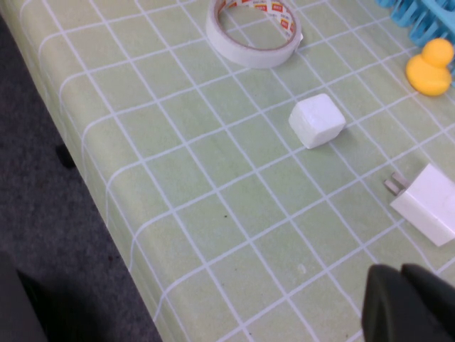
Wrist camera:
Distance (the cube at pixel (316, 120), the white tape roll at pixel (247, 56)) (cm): 9.7
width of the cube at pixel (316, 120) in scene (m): 0.042
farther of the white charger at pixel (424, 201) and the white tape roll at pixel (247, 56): white tape roll
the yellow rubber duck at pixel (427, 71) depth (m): 0.443
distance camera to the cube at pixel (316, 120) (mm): 369
